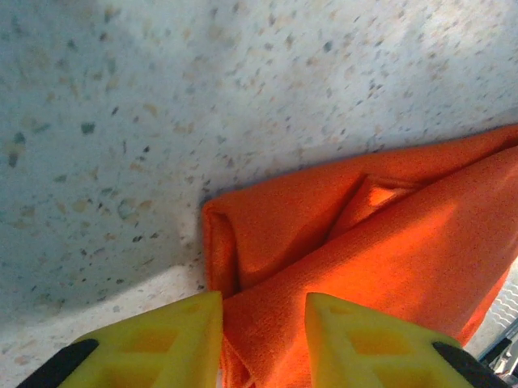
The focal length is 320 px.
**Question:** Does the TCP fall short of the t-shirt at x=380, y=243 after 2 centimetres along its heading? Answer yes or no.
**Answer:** yes

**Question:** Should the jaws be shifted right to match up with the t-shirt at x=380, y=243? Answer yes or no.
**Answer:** yes

